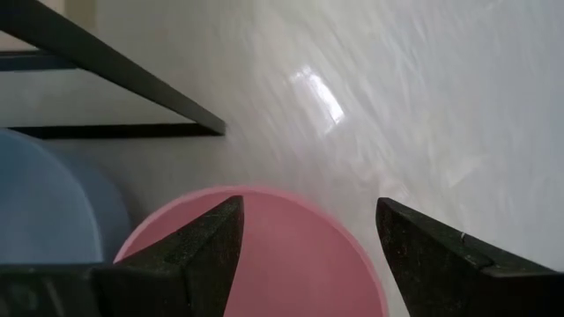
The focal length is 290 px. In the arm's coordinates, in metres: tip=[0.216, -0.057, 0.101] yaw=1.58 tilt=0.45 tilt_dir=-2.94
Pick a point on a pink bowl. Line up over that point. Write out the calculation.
Pink bowl: at (306, 274)
Going straight down, the gripper lands at: (311, 202)
Offset right in the picture ≈ -0.005 m
Offset up in the picture ≈ -0.055 m
Picture right, in the arm's axes = (cos(yaw), sin(yaw)) = (cos(1.58), sin(1.58)) = (-0.009, 1.000)
Picture up, in the arm's axes = (-sin(yaw), cos(yaw)) = (-1.000, -0.009)
Move = offset right × picture right + offset up × picture up = -0.005 × (-0.009, 1.000) + (-0.055) × (-1.000, -0.009) = (0.055, -0.005) m
Target = tip + move = (0.216, -0.057) + (0.055, -0.005) = (0.271, -0.062) m
Distance to move = √(0.055² + (-0.005)²) = 0.055 m
Already lined up (within 0.02 m)? 0.055 ≥ 0.02, so no
